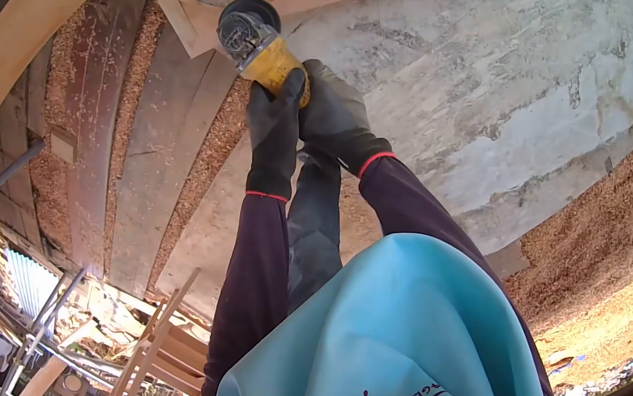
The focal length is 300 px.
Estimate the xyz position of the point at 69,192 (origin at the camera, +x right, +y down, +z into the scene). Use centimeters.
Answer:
(-137.7, -6.3, 128.6)

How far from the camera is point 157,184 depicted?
3.825 ft

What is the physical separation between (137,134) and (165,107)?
0.637 ft

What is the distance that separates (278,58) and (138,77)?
845 millimetres

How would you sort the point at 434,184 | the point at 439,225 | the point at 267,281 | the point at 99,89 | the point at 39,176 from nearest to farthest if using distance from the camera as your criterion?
the point at 439,225
the point at 267,281
the point at 434,184
the point at 99,89
the point at 39,176

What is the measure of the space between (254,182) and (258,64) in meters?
0.148

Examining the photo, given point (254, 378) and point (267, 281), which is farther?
point (267, 281)

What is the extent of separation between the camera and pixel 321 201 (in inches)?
27.83

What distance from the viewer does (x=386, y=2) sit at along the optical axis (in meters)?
0.385

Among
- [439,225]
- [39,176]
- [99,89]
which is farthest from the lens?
[39,176]

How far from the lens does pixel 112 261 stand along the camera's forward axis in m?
1.611

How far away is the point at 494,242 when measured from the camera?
0.618 metres

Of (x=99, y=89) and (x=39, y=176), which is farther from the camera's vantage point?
(x=39, y=176)

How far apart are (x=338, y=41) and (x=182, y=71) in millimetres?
654

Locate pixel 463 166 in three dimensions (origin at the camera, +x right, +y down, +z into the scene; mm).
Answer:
(281, -63, 529)

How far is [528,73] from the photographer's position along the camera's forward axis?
0.395 metres

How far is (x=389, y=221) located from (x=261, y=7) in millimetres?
340

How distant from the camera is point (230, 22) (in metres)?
0.336

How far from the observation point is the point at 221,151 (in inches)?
41.55

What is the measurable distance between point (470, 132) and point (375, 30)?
239mm

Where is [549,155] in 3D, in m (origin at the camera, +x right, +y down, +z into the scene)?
(0.462, -0.093, 0.463)

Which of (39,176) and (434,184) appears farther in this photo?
(39,176)

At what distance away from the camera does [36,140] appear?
40.26 inches
